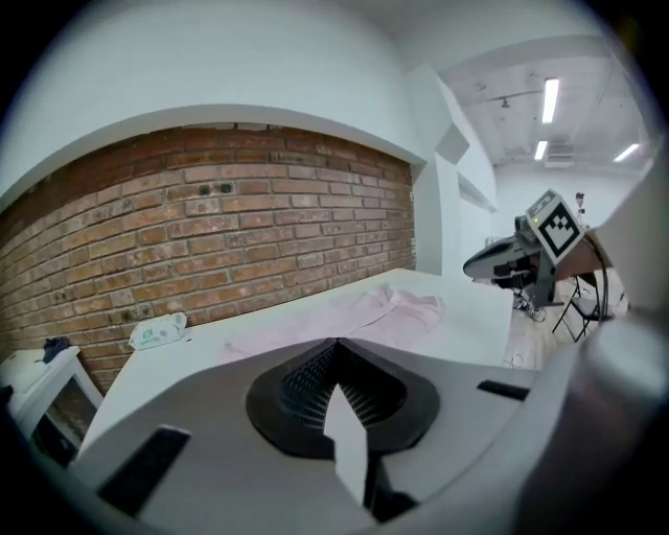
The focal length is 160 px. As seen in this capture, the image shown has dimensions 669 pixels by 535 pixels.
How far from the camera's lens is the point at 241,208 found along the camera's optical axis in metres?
0.470

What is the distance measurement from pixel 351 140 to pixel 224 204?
0.589 meters

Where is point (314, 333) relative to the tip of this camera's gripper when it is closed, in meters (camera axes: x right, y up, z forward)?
(-0.057, -0.116, 0.245)

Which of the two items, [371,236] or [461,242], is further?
[461,242]

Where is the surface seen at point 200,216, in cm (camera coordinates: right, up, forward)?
(-42.8, 14.8, 40.1)

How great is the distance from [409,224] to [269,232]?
0.862 meters

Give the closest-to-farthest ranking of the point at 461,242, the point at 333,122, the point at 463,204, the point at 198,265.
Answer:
the point at 198,265
the point at 333,122
the point at 461,242
the point at 463,204

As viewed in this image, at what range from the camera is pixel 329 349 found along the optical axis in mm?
95

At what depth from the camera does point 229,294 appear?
47.7cm

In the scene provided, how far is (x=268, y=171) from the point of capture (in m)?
0.496

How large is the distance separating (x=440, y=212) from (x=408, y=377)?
106.3 centimetres

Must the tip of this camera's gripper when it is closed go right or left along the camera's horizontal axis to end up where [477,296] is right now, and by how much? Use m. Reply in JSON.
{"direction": "right", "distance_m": 0.485}

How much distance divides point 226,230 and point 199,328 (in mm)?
332

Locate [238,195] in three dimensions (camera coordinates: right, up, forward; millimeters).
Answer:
(-322, 226, 458)

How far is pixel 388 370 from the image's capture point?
0.061 metres

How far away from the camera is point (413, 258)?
103.6cm

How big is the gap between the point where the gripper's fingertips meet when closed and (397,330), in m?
0.274

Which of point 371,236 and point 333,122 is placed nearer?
point 333,122

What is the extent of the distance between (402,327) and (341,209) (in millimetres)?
537

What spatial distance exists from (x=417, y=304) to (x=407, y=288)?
0.142m

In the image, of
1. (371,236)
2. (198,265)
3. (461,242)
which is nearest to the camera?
(198,265)

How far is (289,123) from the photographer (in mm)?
439

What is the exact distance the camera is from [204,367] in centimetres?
24.3

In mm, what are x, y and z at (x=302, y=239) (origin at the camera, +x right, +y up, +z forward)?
(-125, 91, 603)

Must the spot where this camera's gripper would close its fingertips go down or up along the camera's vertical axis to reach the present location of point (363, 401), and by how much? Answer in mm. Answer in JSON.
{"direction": "down", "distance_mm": 25}

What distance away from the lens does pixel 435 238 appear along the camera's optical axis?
904 millimetres

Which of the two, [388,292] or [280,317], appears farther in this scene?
[388,292]
